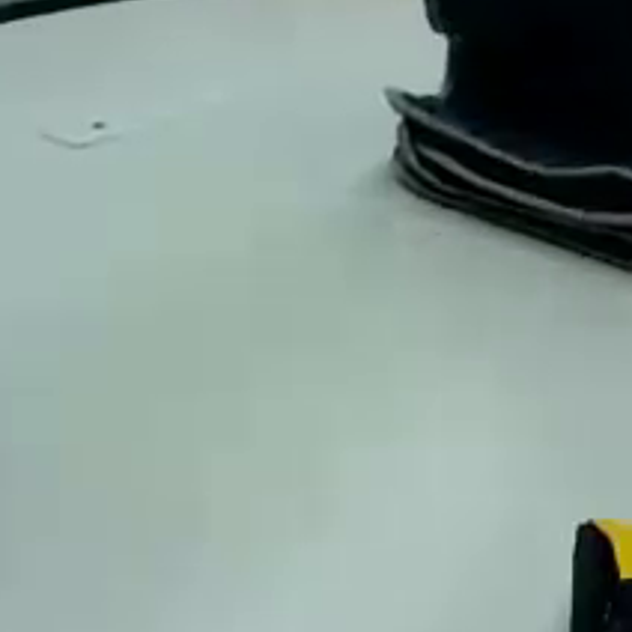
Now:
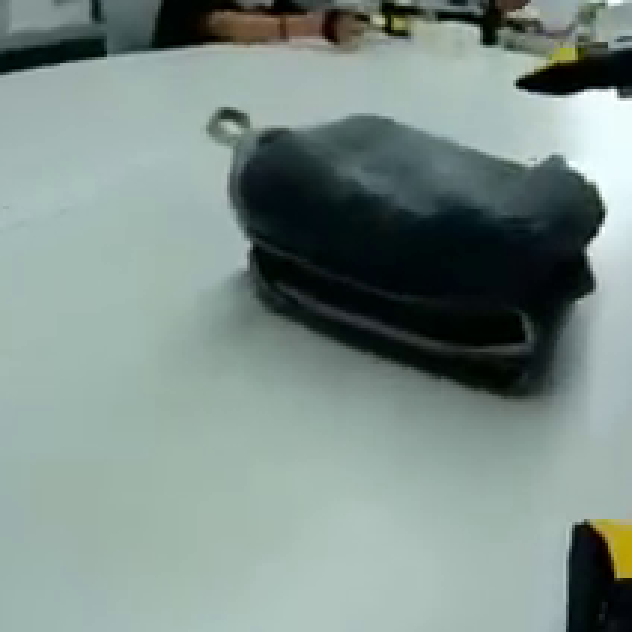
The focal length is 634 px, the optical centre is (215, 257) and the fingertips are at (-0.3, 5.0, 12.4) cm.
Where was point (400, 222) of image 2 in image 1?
[528, 97]
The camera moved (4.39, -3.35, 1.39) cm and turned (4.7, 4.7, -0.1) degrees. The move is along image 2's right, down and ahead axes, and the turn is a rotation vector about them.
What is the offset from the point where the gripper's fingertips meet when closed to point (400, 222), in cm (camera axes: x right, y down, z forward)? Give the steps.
Same point in image 1: (528, 97)
Lens distortion: too large to triangulate
Depth ≈ 25.1 cm
Right of the camera ≈ 7.6 cm
Down from the camera ≈ -1.5 cm
Offset = (right, down, depth) - fingertips = (7.6, -1.5, 25.1) - (-0.3, 5.0, 12.4) = (7.9, -6.5, 12.7) cm
Is that point where the fingertips would close? no
